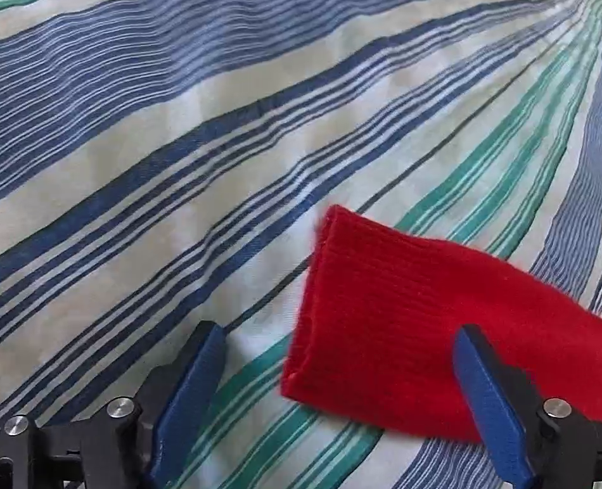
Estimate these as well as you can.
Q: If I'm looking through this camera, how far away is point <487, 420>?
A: 8.2 centimetres
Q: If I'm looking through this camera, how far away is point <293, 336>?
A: 11.7 centimetres
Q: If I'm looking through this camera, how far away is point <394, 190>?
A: 15.1 centimetres
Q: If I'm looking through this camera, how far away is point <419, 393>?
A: 12.2 centimetres
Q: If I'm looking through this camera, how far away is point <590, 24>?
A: 52.5 centimetres
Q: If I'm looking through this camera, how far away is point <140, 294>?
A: 10.1 centimetres
